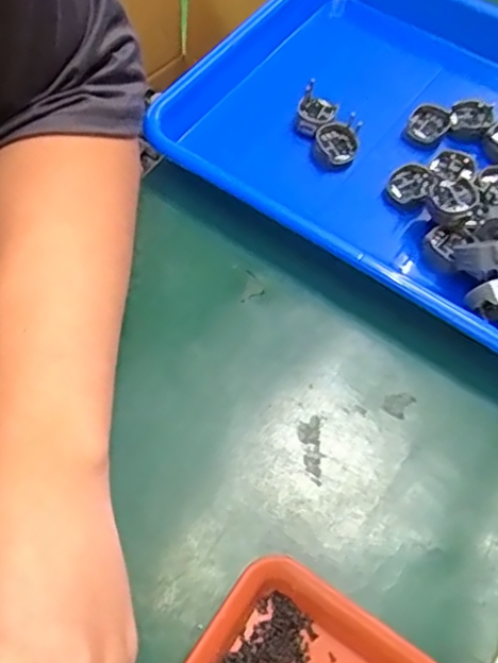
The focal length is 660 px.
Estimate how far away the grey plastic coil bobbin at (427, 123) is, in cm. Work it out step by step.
Endpoints: (439, 106), (416, 145)
Real size ≈ 2.9 cm
Size in pixels = sqrt((439 - 416)^2 + (145 - 106)^2) = 45 px
Distance from the camera = focal length * real size / size in pixels = 660 * 2.9 / 45 = 42.5 cm
